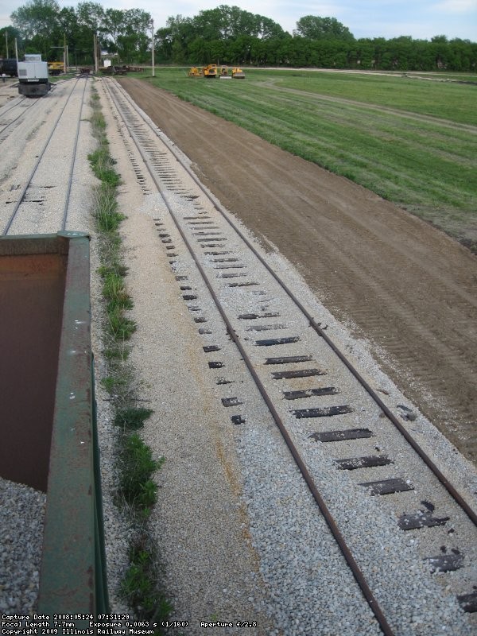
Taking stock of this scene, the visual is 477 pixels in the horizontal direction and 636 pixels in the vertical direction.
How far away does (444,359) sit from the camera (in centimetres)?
920

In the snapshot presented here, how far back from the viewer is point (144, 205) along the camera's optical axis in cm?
1712

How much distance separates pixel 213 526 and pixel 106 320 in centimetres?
516

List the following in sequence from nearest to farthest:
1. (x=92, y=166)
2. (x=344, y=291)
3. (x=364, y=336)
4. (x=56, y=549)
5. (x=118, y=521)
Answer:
(x=56, y=549) → (x=118, y=521) → (x=364, y=336) → (x=344, y=291) → (x=92, y=166)

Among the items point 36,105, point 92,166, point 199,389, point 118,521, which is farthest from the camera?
point 36,105

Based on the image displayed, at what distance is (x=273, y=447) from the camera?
7.10m

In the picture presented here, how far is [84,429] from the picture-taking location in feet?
11.4

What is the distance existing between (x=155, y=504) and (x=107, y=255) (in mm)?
8156

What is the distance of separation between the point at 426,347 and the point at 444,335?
57 centimetres

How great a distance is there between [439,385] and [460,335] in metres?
1.78

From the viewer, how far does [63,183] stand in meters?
19.1

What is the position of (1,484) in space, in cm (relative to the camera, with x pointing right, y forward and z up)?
(-232, 597, -163)

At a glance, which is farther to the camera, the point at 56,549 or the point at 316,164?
the point at 316,164

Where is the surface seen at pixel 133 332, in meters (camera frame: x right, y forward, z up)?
(-1.71, 9.88, -0.24)

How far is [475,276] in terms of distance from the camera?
40.9ft

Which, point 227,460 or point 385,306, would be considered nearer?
point 227,460

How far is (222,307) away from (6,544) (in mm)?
6339

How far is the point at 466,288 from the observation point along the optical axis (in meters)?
11.8

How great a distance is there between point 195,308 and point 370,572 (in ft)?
20.2

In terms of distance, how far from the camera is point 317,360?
9102mm

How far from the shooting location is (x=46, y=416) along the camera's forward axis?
241 inches

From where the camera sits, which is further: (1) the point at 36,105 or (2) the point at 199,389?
(1) the point at 36,105

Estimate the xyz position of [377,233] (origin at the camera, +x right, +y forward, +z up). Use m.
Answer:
(3.43, 15.09, 2.10)
